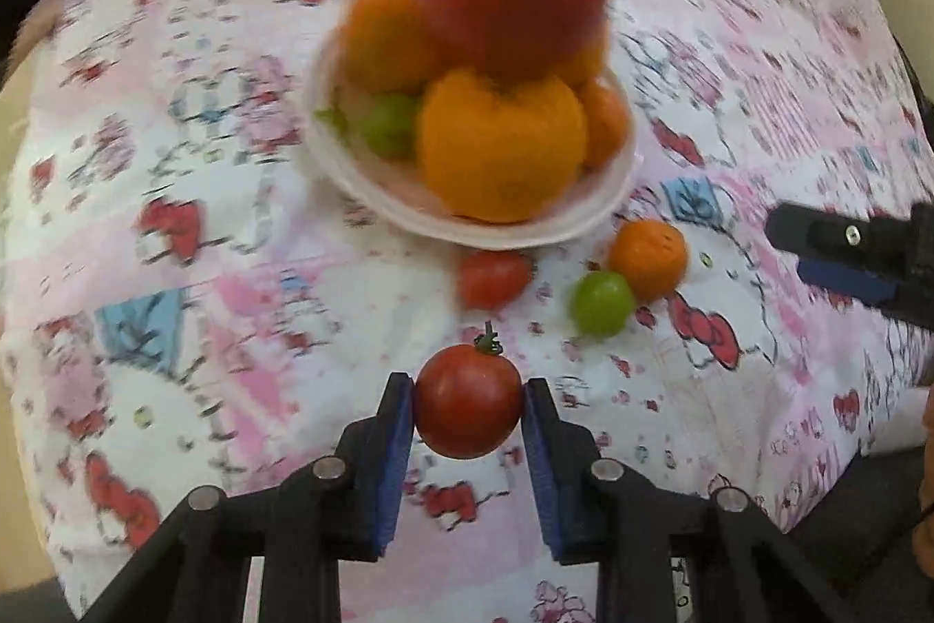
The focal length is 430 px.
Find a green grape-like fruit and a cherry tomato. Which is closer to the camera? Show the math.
Green grape-like fruit: at (601, 303), depth ≈ 19.9 cm
Cherry tomato: at (469, 410), depth ≈ 10.8 cm
Comparison: 10.8 < 19.9
Answer: cherry tomato
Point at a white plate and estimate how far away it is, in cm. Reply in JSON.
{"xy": [484, 233], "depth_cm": 19.4}
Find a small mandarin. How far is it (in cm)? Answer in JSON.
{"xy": [648, 260], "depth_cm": 20.1}
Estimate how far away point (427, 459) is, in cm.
17.4
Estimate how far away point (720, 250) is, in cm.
24.7
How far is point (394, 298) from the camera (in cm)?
19.7
